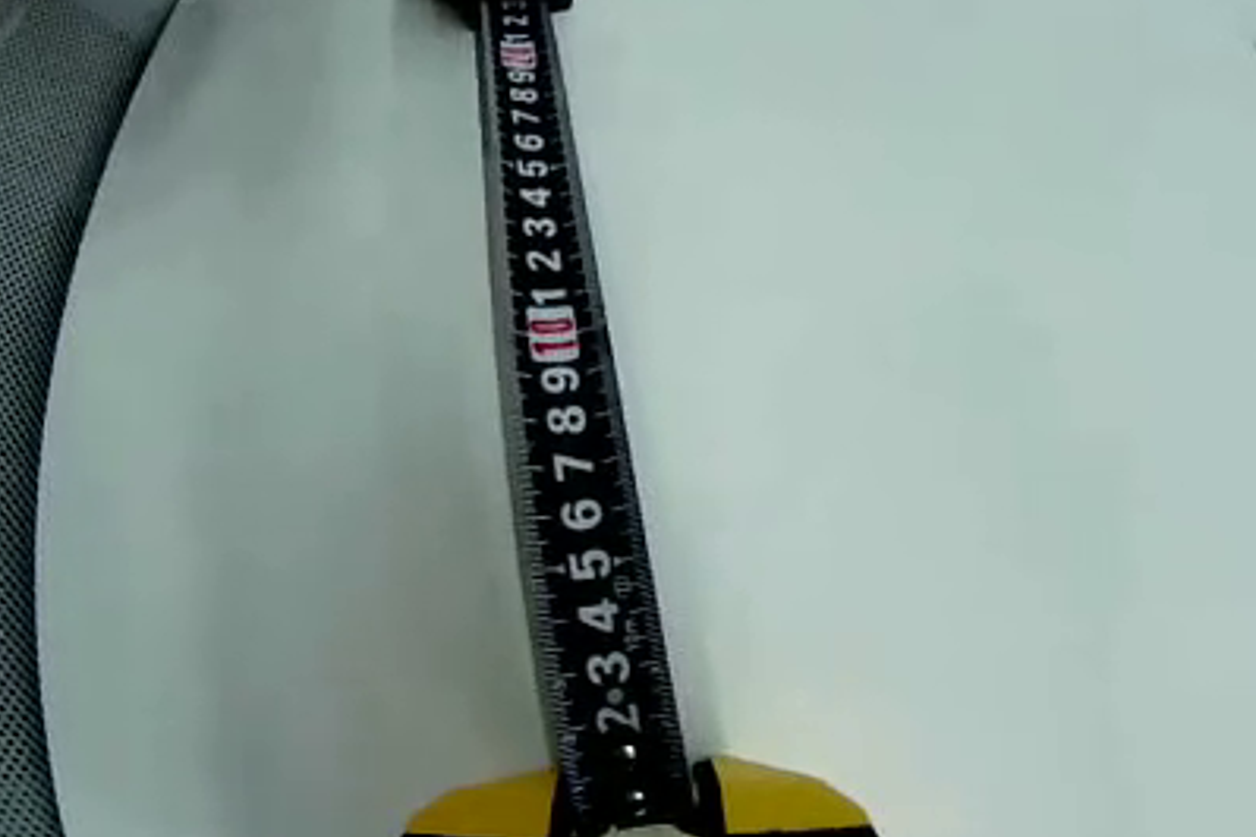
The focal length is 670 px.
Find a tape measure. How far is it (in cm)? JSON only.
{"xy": [587, 574], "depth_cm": 11.9}
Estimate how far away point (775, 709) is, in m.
0.13
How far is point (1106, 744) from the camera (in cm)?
12.1
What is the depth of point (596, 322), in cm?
13.8
